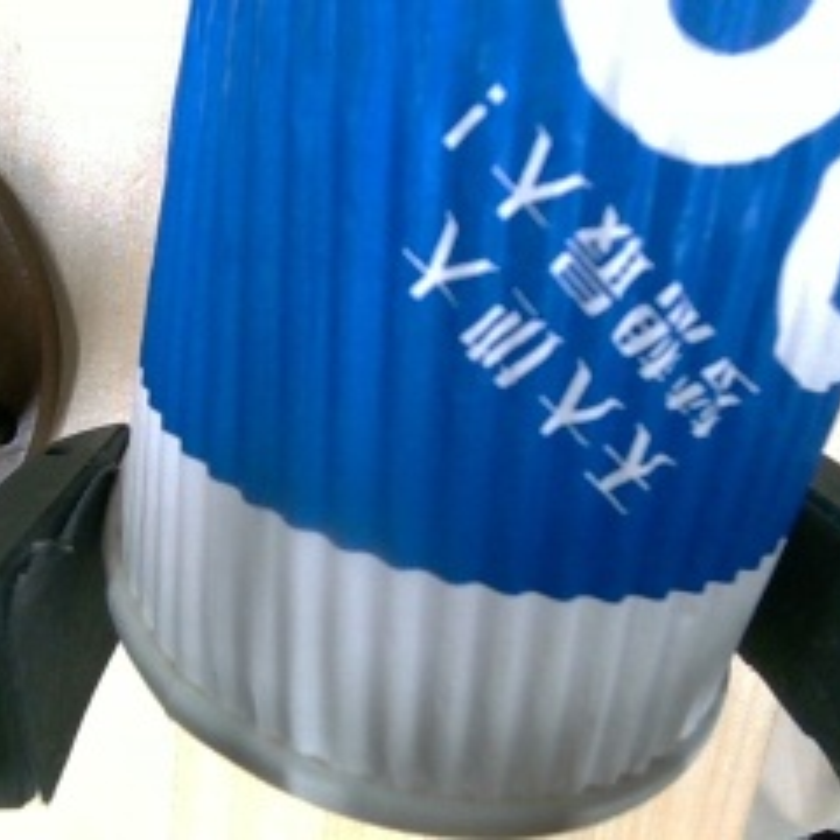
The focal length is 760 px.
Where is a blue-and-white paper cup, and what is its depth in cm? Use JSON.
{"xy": [540, 218], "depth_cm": 4.0}
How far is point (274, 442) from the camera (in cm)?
4.9
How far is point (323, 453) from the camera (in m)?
0.048
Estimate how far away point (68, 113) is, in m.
0.151
